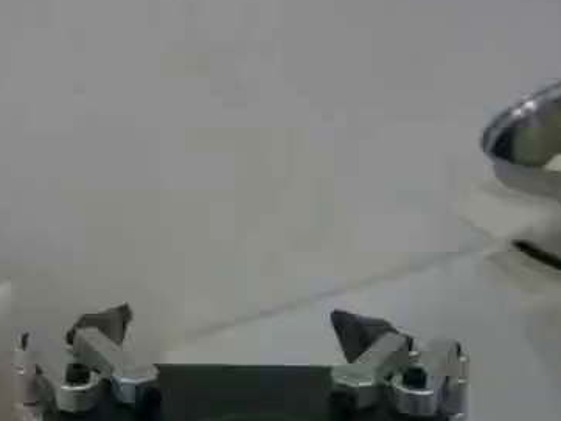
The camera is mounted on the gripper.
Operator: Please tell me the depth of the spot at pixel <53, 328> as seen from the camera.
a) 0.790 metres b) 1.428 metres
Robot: a)
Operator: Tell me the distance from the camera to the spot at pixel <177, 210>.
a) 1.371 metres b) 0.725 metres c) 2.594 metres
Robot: b)
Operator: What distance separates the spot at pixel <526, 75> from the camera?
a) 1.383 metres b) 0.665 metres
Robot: b)
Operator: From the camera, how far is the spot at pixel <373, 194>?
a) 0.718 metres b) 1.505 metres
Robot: a)
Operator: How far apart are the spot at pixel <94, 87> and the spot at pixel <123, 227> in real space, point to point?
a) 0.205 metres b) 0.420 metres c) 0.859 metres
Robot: a)
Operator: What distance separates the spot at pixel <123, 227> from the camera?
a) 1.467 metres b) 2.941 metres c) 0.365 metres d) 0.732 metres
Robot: d)
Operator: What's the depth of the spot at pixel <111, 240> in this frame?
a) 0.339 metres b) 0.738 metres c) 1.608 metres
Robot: b)
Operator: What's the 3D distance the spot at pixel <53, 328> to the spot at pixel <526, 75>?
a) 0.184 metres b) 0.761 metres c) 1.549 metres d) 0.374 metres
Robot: b)
